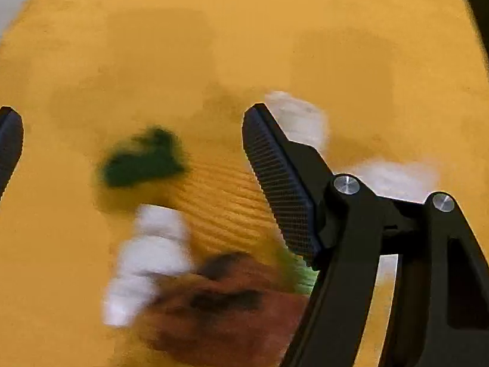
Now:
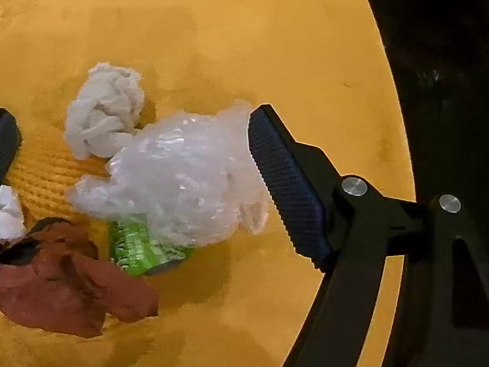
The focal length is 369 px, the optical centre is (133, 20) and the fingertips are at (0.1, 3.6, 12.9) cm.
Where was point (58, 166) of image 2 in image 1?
[238, 196]
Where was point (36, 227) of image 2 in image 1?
[219, 260]
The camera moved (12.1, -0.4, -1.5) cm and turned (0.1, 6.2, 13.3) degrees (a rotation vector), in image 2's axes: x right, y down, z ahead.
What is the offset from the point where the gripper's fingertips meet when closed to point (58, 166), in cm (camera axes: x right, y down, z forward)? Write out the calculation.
In image 1: (238, 196)
Lens distortion: too large to triangulate
Depth ≈ 23.5 cm
Right of the camera ≈ -5.2 cm
Down from the camera ≈ 10.0 cm
From the fingertips = (right, down, depth) − fingertips = (-5.2, 10.0, 23.5) − (0.1, 3.6, 12.9) = (-5.3, 6.4, 10.6) cm
Between the fingers? no
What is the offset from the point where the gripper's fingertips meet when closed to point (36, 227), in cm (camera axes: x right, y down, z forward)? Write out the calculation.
In image 1: (219, 260)
Lens distortion: too large to triangulate
Depth ≈ 19.7 cm
Right of the camera ≈ -6.0 cm
Down from the camera ≈ 12.8 cm
From the fingertips = (right, down, depth) − fingertips = (-6.0, 12.8, 19.7) − (0.1, 3.6, 12.9) = (-6.1, 9.2, 6.8) cm
Between the fingers? no
